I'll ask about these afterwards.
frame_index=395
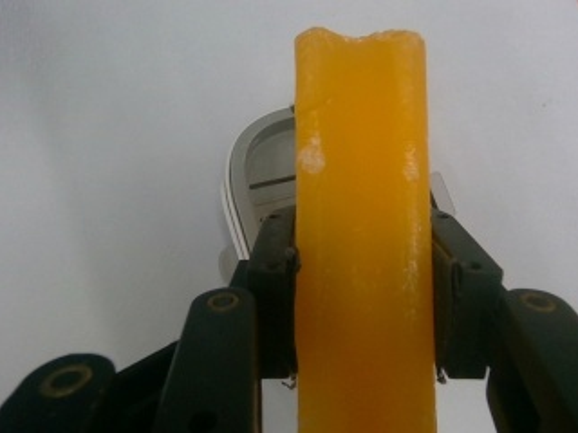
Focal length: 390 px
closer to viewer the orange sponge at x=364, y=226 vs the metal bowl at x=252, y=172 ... the orange sponge
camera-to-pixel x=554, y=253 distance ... 8.3 inches
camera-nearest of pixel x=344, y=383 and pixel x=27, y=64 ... pixel x=344, y=383
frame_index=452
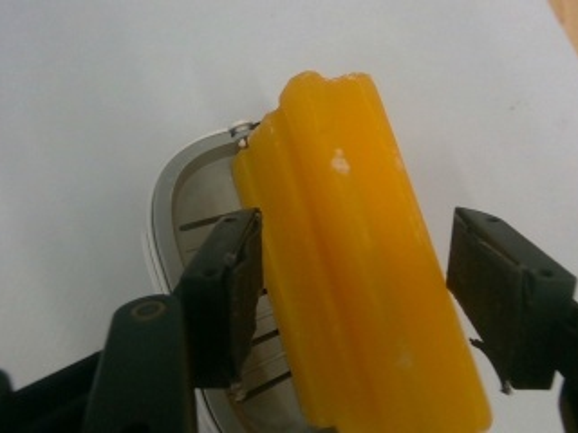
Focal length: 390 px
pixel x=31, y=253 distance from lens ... 7.4 inches
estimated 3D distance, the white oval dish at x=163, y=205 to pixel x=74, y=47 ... 4.3 inches
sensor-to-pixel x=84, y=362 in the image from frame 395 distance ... 2.5 inches
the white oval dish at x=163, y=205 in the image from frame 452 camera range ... 6.2 inches
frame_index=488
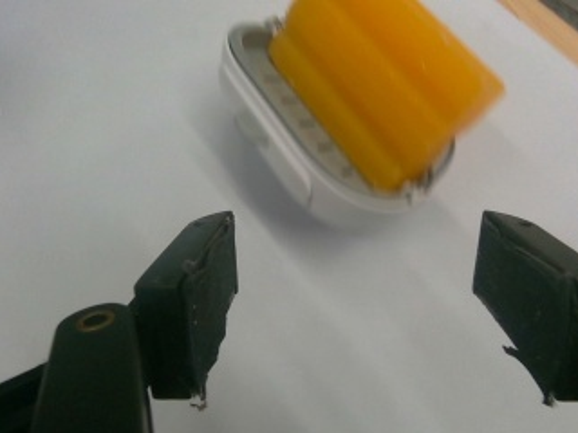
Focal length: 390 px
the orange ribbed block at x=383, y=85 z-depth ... 6.7 inches
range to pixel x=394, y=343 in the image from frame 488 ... 7.5 inches
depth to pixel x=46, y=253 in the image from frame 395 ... 8.7 inches
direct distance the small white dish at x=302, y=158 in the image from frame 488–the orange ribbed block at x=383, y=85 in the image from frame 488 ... 1.9 inches
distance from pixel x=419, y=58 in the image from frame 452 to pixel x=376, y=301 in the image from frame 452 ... 6.3 inches
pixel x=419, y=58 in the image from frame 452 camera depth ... 8.2 inches
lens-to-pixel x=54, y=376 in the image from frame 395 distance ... 2.4 inches
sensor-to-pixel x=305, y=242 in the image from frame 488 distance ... 8.3 inches
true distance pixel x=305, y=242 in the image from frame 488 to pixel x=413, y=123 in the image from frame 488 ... 3.3 inches
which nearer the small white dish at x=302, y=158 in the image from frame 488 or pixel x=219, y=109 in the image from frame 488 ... the small white dish at x=302, y=158 in the image from frame 488
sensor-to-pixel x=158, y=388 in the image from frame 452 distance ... 2.0 inches
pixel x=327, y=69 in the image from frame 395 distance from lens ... 3.4 inches
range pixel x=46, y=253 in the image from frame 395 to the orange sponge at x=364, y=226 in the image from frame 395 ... 7.9 inches
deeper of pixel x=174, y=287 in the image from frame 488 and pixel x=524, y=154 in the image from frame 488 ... pixel x=524, y=154 in the image from frame 488
